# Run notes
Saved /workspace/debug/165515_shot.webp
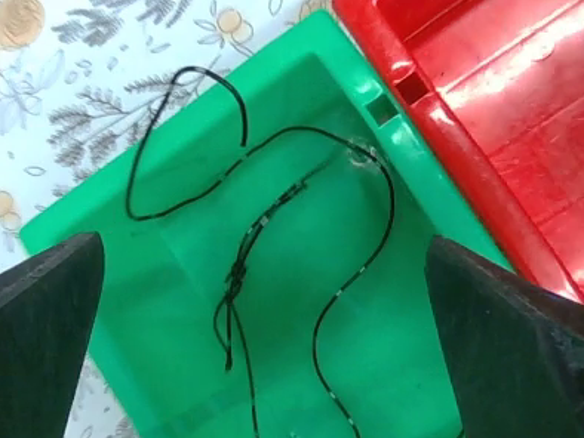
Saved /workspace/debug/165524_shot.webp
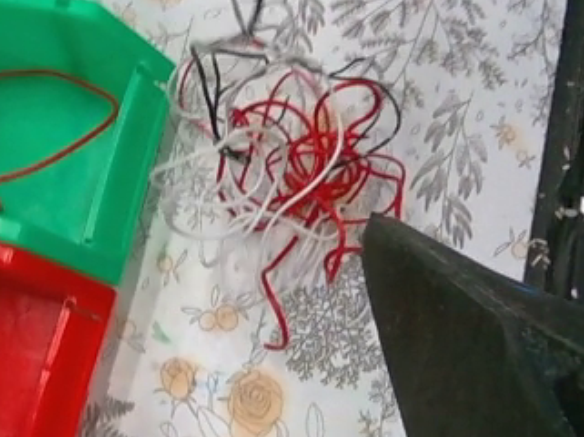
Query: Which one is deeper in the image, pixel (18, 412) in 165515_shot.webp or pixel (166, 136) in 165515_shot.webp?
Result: The farther one is pixel (166, 136) in 165515_shot.webp.
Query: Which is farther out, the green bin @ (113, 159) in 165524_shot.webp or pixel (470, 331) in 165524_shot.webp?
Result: The green bin @ (113, 159) in 165524_shot.webp lies farther out.
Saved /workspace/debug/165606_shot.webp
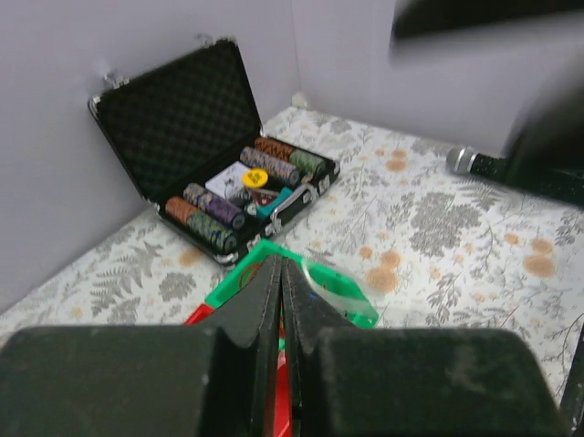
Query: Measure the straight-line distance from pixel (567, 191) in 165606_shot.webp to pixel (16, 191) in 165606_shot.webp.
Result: Just about 854 mm.
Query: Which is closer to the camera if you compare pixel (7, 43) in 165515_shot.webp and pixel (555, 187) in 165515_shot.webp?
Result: That's pixel (555, 187) in 165515_shot.webp.
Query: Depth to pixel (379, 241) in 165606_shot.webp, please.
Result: Depth: 574 mm.
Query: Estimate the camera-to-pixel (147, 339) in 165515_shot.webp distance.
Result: 196 mm, roughly.
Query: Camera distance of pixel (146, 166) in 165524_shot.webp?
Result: Maybe 351 mm.
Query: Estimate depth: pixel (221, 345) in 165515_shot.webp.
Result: Pixel (221, 345) in 165515_shot.webp sits about 240 mm away.
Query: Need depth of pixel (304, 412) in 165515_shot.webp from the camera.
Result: Looks like 248 mm.
